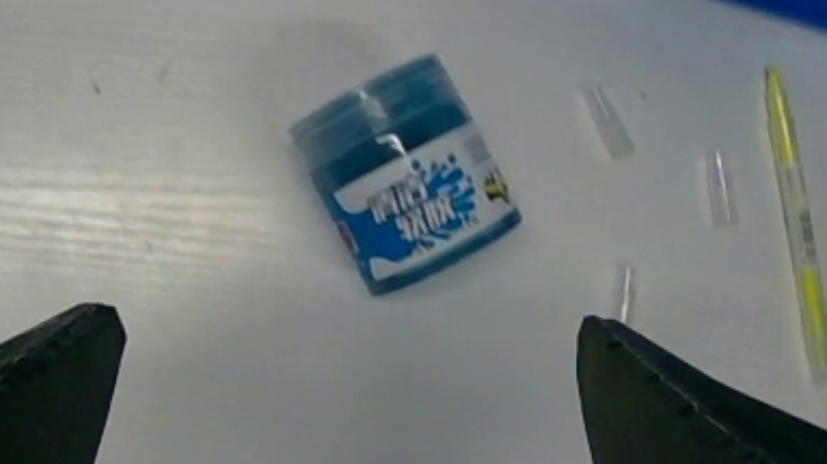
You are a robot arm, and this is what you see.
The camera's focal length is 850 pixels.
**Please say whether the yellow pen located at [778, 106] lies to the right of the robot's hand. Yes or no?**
yes

